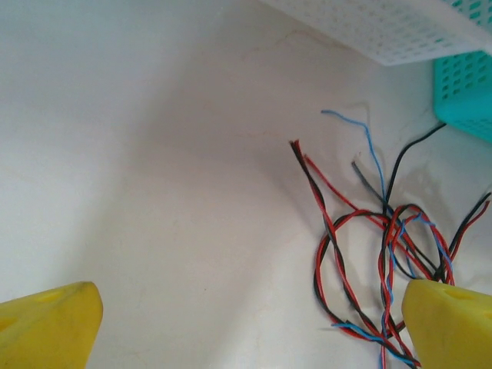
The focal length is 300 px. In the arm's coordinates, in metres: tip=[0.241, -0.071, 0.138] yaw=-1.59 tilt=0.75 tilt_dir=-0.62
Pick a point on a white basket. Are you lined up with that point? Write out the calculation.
White basket: at (393, 32)
Going straight down, the gripper lands at: (166, 261)
Error right in the image: about 0.155 m
Error up in the image: about 0.171 m
Image right, in the arm's axes = (cos(yaw), sin(yaw)) = (cos(-1.59), sin(-1.59)) = (-0.019, -1.000)
Image up, in the arm's axes = (-sin(yaw), cos(yaw)) = (1.000, -0.019)
Move = error right * image right + error up * image up = 0.155 * (-0.019, -1.000) + 0.171 * (1.000, -0.019) = (0.168, -0.158) m
Goal = tip + move = (0.241, -0.071) + (0.168, -0.158) = (0.409, -0.229) m
Distance to move = sqrt(0.168^2 + (-0.158)^2) = 0.231 m
Lined up (within 0.02 m)? 0.231 >= 0.02, so no
